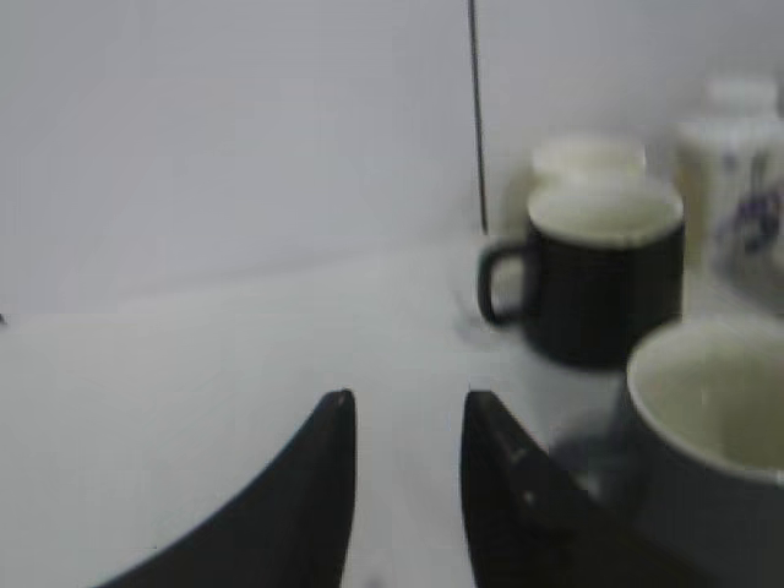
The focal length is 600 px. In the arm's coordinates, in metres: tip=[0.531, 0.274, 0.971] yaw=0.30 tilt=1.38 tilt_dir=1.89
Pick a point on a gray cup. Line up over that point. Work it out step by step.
Gray cup: pixel (712, 429)
Where the gripper would land: below the picture
Error right in the picture ≈ 0.118 m
Error up in the picture ≈ 0.097 m
Picture right, in the arm's axes = (cos(yaw), sin(yaw)) = (cos(0.30), sin(0.30)) = (0.955, 0.296)
Picture up, in the arm's axes = (-sin(yaw), cos(yaw)) = (-0.296, 0.955)
Move = error right * picture right + error up * picture up = 0.118 * (0.955, 0.296) + 0.097 * (-0.296, 0.955) = (0.084, 0.128) m
New position = tip + move = (0.531, 0.274) + (0.084, 0.128) = (0.615, 0.402) m
Distance to move = sqrt(0.084^2 + 0.128^2) = 0.153 m
Lined up before moving (within 0.02 m)? 0.153 >= 0.02, so no
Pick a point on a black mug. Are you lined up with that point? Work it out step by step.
Black mug: pixel (599, 270)
Where the gripper would land: below the picture
Error right in the picture ≈ 0.093 m
Error up in the picture ≈ 0.178 m
Picture right, in the arm's axes = (cos(yaw), sin(yaw)) = (cos(0.30), sin(0.30)) = (0.955, 0.296)
Picture up, in the arm's axes = (-sin(yaw), cos(yaw)) = (-0.296, 0.955)
Move = error right * picture right + error up * picture up = 0.093 * (0.955, 0.296) + 0.178 * (-0.296, 0.955) = (0.036, 0.198) m
New position = tip + move = (0.531, 0.274) + (0.036, 0.198) = (0.567, 0.472) m
Distance to move = sqrt(0.036^2 + 0.198^2) = 0.201 m
Lined up (within 0.02 m)? 0.201 >= 0.02, so no
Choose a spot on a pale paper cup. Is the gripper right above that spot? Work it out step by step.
Pale paper cup: pixel (589, 158)
Where the gripper would land: below the picture
Error right in the picture ≈ 0.124 m
Error up in the picture ≈ 0.313 m
Picture right, in the arm's axes = (cos(yaw), sin(yaw)) = (cos(0.30), sin(0.30)) = (0.955, 0.296)
Picture up, in the arm's axes = (-sin(yaw), cos(yaw)) = (-0.296, 0.955)
Move = error right * picture right + error up * picture up = 0.124 * (0.955, 0.296) + 0.313 * (-0.296, 0.955) = (0.026, 0.336) m
New position = tip + move = (0.531, 0.274) + (0.026, 0.336) = (0.557, 0.610) m
Distance to move = sqrt(0.026^2 + 0.336^2) = 0.337 m
Lined up (within 0.02 m)? 0.337 >= 0.02, so no
